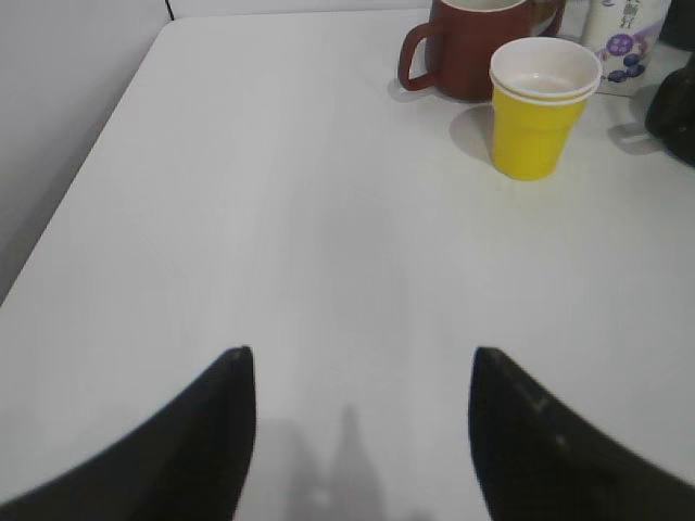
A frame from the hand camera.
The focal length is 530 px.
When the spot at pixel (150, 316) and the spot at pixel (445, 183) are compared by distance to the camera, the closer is the spot at pixel (150, 316).
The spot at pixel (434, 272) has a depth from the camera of 14 inches.
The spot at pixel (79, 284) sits 15 inches from the camera.
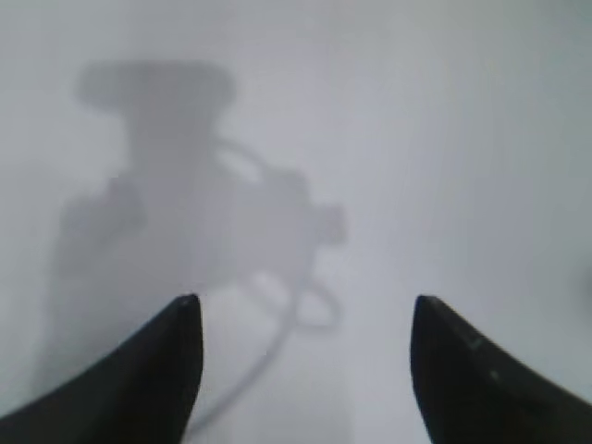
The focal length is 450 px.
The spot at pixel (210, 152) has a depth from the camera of 10 inches.
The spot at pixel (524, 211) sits 10 inches from the camera.
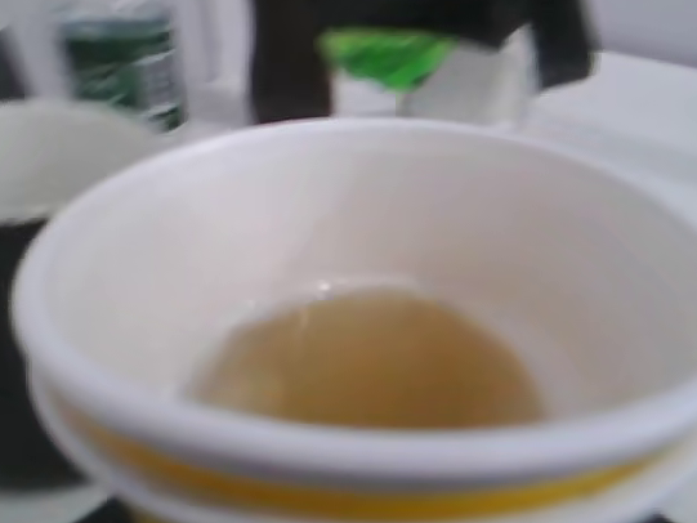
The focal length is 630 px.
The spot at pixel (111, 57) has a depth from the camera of 13 inches.
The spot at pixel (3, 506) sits 7 inches from the camera.
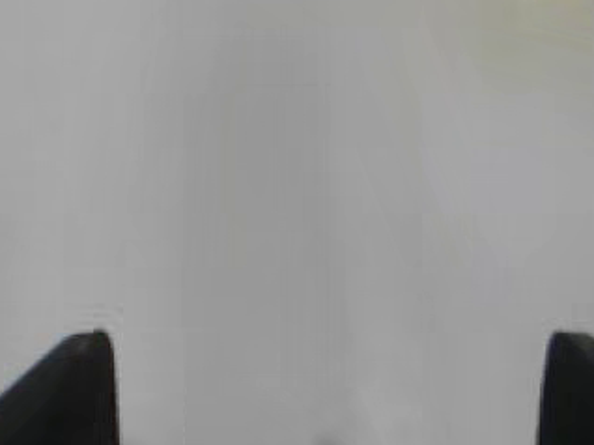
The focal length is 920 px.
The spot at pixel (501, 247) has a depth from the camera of 13 inches.
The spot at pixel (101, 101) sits 16 inches from the camera.
